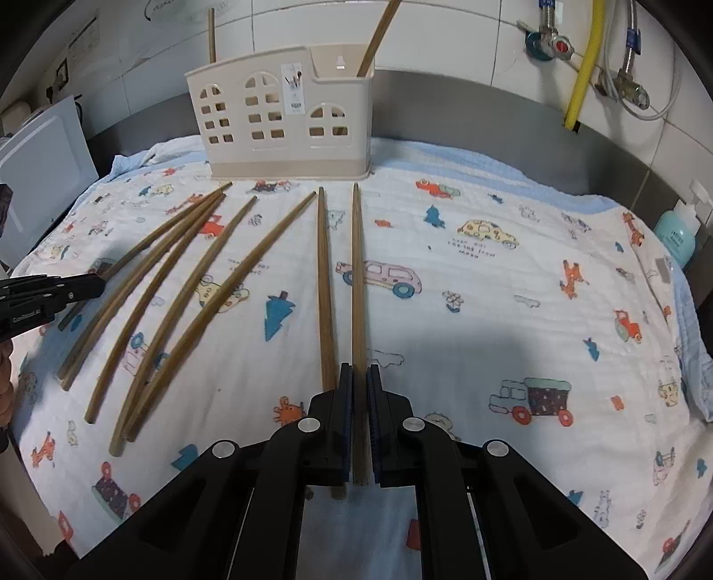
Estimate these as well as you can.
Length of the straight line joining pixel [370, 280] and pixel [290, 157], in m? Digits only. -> 0.168
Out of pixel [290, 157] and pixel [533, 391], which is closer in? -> pixel [533, 391]
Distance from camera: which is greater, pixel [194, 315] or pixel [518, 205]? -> pixel [518, 205]
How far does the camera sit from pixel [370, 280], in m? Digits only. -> 0.173
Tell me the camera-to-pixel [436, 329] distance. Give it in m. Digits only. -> 0.150
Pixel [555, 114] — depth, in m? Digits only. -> 0.223
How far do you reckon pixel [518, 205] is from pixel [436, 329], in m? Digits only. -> 0.199
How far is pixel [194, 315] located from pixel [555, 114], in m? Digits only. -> 0.454
